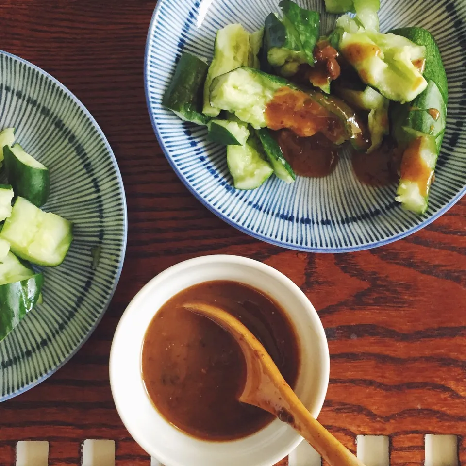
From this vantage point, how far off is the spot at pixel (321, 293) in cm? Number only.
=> 33.9
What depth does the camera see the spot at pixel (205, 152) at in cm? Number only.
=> 33.0
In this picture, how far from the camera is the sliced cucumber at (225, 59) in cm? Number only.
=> 31.9
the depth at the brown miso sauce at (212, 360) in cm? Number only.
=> 30.7
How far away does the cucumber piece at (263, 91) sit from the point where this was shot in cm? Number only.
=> 31.7
